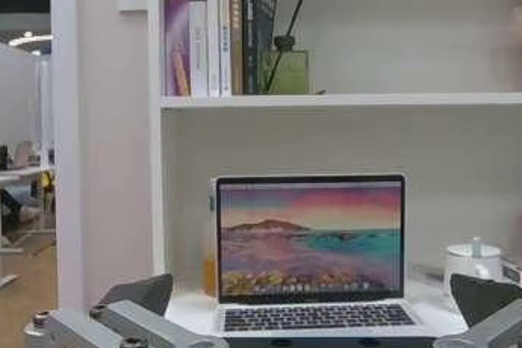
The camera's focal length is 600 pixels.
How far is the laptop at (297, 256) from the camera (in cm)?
95.7
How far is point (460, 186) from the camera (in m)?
1.268
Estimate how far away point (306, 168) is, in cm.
125.5
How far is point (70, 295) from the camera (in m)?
1.237
